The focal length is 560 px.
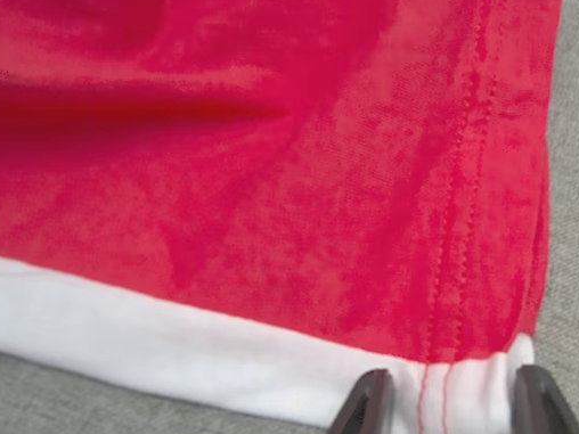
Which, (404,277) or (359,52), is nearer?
(404,277)

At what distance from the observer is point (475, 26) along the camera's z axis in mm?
125

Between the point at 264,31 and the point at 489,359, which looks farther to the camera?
the point at 264,31

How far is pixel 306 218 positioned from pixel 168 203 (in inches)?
1.03

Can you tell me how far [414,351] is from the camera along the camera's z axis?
3.89 inches

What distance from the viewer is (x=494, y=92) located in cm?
11.9

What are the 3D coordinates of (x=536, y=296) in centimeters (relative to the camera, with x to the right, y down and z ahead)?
(4.6, 1.5, 10.1)

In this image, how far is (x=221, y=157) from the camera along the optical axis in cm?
12.3

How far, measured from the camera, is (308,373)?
0.099 m

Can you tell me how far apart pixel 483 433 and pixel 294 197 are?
0.058 m

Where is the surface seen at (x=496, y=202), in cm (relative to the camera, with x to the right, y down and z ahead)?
(4.0, -0.3, 10.8)

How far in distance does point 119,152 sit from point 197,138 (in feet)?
0.049

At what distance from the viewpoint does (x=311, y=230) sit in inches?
4.43

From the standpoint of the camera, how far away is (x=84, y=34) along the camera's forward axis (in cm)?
13.4

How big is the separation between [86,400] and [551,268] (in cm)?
8.9

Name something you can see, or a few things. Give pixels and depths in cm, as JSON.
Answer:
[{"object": "garment", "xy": [231, 107], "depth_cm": 12.6}]

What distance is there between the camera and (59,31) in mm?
133

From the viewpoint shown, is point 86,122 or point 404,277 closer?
point 404,277
